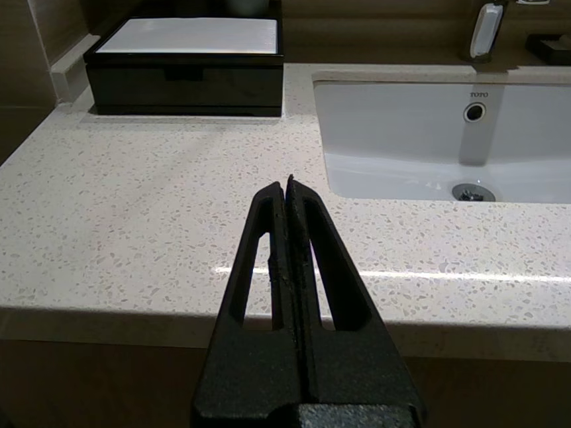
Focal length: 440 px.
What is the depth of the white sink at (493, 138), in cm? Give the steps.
Real span: about 15.6 cm
Edges: (492, 193), (495, 85)
Span in the image = sqrt((495 - 492)^2 + (193 - 85)^2) = 108 px
Depth = focal length * real span / span in the image = 440 * 15.6 / 108 = 63.6 cm
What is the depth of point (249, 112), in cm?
49.6
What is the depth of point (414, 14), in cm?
66.6
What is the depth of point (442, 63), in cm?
63.0
